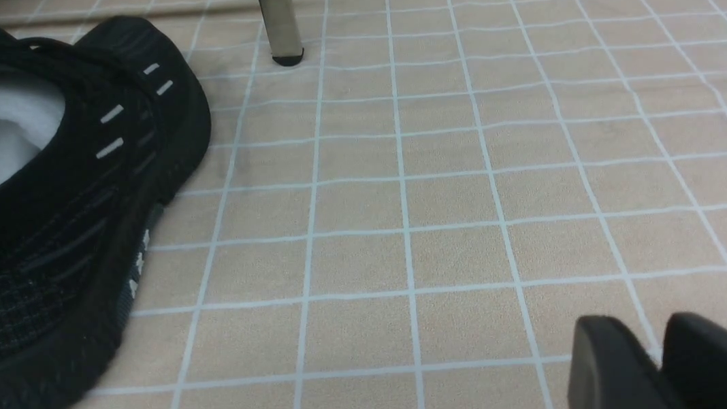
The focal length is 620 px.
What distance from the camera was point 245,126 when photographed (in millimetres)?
393

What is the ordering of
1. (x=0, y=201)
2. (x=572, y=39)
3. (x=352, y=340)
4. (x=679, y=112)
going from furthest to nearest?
(x=572, y=39)
(x=679, y=112)
(x=352, y=340)
(x=0, y=201)

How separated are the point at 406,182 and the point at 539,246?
83 millimetres

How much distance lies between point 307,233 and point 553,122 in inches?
6.61

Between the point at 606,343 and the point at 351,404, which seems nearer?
the point at 606,343

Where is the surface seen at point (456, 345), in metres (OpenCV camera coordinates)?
(0.040, 0.061, 0.265)

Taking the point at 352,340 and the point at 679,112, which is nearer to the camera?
the point at 352,340

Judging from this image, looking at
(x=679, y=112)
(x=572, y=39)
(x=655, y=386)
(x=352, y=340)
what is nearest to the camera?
(x=655, y=386)

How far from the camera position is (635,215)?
31.2cm

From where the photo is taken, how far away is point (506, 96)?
398mm

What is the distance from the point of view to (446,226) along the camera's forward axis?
317 mm

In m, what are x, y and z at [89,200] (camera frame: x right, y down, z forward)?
(-0.116, -0.002, 0.265)

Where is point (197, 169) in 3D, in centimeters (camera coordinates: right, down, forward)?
(-9.8, -2.0, 36.6)

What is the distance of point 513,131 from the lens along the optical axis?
370 mm

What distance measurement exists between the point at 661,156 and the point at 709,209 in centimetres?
4.6

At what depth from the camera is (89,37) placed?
35.4cm

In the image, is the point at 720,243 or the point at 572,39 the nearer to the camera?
the point at 720,243

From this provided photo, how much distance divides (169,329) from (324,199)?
0.106 meters

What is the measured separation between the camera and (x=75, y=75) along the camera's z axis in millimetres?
272

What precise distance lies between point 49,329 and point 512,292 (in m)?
0.193

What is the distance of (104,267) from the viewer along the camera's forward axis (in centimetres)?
26.6

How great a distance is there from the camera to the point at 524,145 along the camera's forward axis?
1.180 ft

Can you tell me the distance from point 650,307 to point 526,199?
0.085 m
